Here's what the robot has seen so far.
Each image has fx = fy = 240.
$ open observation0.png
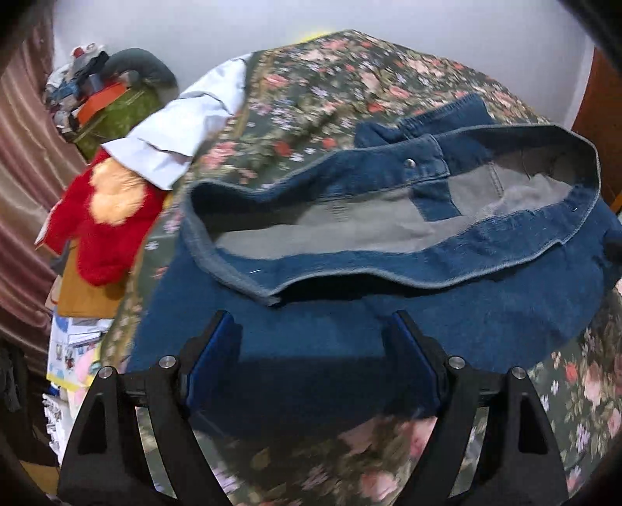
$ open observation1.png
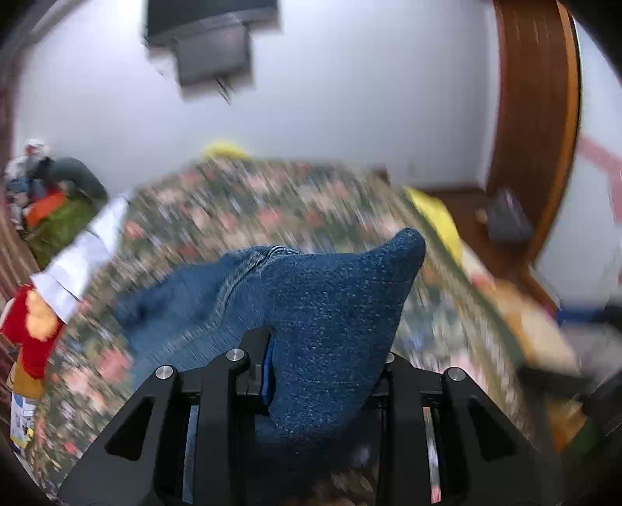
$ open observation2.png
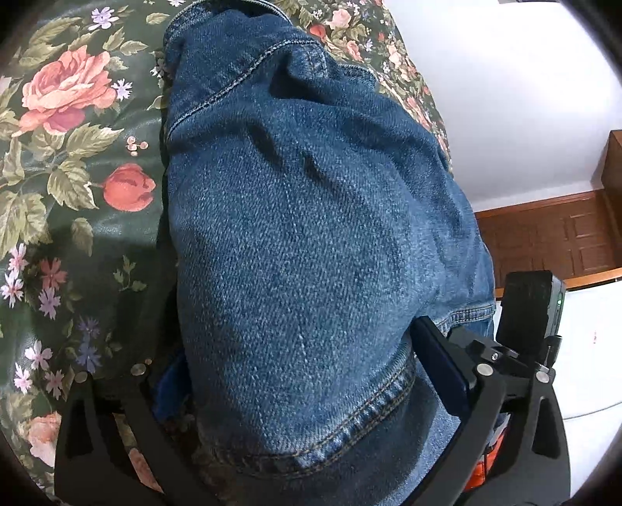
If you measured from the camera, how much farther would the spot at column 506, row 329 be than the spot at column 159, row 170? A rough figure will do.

Approx. 8 cm

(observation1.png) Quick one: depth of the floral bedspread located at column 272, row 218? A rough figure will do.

Approx. 42 cm

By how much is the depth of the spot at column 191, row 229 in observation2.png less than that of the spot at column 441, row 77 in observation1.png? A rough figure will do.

110 cm

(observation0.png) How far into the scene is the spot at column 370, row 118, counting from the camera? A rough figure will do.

Approx. 30 cm

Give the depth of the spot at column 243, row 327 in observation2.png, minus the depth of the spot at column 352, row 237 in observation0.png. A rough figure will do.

-12 cm

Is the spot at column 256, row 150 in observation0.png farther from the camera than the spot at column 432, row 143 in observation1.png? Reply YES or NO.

NO

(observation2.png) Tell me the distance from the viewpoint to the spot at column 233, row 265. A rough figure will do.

Approx. 7 cm

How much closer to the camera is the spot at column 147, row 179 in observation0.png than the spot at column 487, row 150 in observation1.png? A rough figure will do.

129 cm

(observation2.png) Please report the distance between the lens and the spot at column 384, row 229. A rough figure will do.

Approx. 7 cm

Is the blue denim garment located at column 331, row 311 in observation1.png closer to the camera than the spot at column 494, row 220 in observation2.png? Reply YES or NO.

YES

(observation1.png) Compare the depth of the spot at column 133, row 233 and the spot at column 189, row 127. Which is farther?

The spot at column 189, row 127

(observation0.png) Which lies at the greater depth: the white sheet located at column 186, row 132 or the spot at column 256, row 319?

The white sheet located at column 186, row 132

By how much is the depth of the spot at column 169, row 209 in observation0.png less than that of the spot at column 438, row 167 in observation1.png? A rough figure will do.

142 cm

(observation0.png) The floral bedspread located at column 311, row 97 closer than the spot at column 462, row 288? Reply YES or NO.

NO

